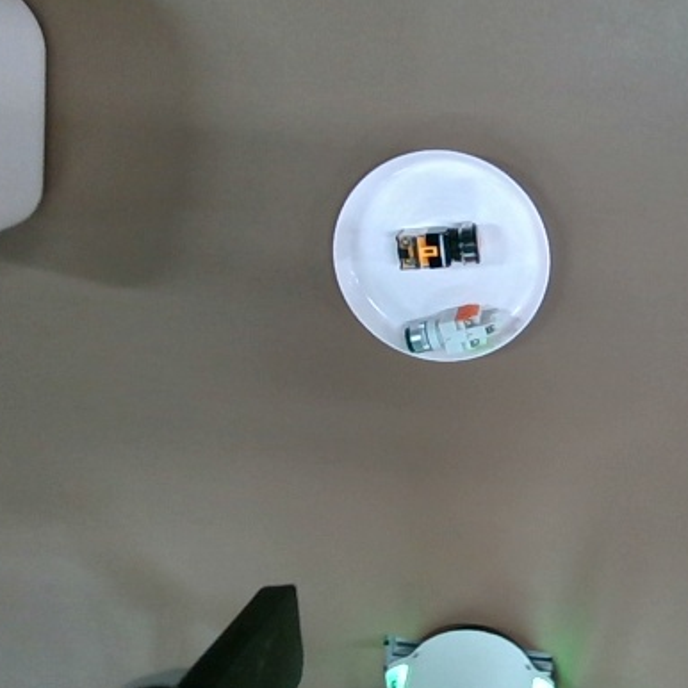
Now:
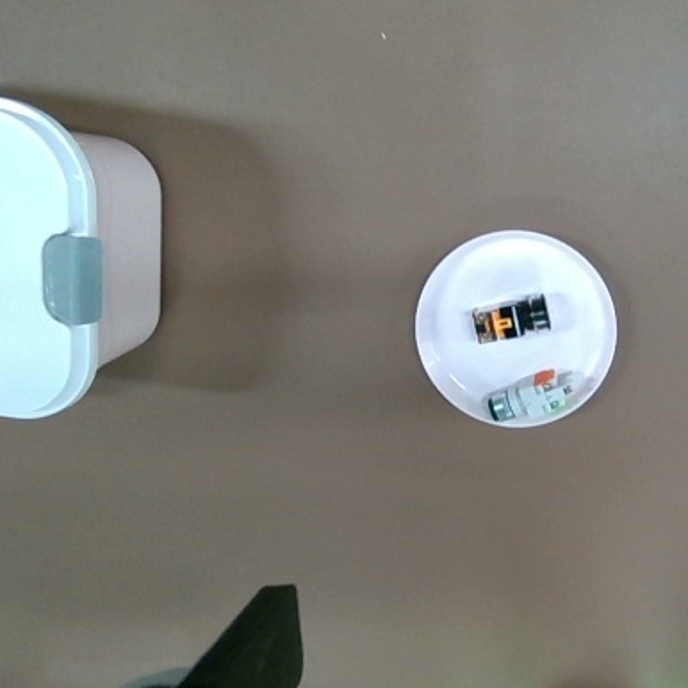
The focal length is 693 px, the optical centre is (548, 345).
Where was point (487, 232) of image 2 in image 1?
[422, 149]
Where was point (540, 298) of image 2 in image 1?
[472, 228]
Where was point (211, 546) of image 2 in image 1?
[96, 446]
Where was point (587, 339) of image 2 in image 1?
[517, 277]
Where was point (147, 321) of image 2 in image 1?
[26, 198]
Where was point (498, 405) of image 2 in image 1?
[415, 336]
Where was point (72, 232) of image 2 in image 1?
out of view
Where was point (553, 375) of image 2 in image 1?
[477, 311]
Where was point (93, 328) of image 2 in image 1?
out of view
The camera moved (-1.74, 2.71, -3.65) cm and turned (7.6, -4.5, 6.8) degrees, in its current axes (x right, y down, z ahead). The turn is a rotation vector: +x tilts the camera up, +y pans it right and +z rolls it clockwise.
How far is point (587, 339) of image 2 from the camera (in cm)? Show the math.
In image 1: (517, 277)
Lens distortion: small
Corrected for the turn = (517, 277) rotated by (-7.6, 4.5, -6.8) degrees = (569, 370)
Shift in y = 370 - 339 = 31 px
Pixels from centre = 370 - 345 = 25 px
Depth = (focal length × move down - pixels from centre × move ahead) / shift = (693 × 2.71 - 25 × (-3.65)) / 31 = (1878.03 - (-91.25)) / 31 = 1969.28 / 31 = 63.5 cm
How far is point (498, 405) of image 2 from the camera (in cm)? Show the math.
In image 1: (415, 336)
Lens distortion: small
Corrected for the turn = (415, 336) rotated by (-7.6, 4.5, -6.8) degrees = (475, 440)
Shift in y = 440 - 405 = 35 px
Pixels from centre = 440 - 345 = 95 px
Depth = (focal length × move down - pixels from centre × move ahead) / shift = (693 × 2.71 - 95 × (-3.65)) / 35 = (1878.03 - (-346.75)) / 35 = 2224.78 / 35 = 63.6 cm
